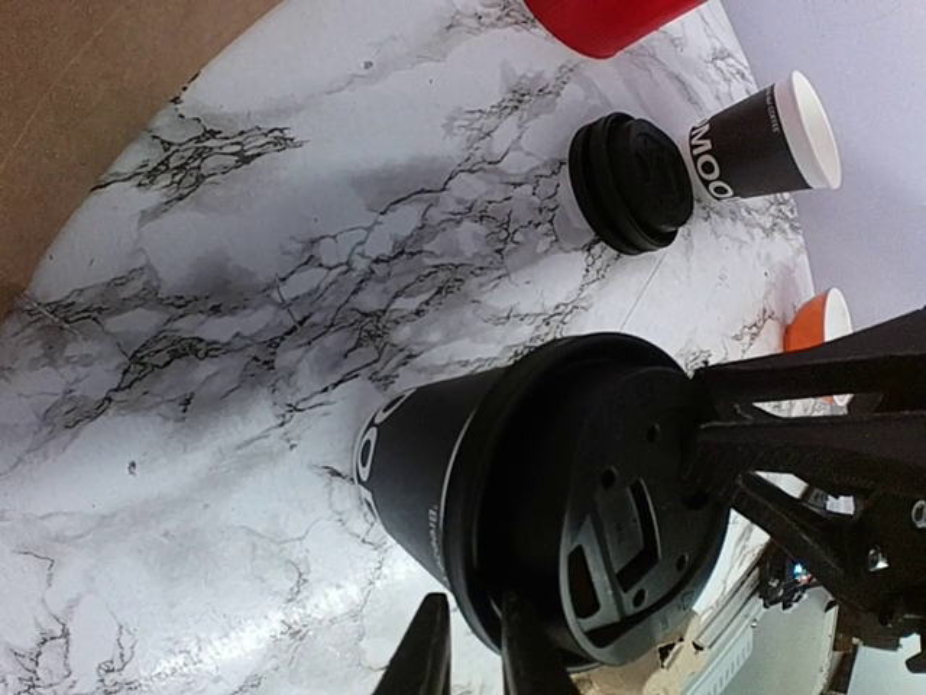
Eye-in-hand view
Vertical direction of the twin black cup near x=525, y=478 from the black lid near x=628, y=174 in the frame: down
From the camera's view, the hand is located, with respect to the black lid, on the left.
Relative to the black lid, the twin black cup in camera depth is closer.
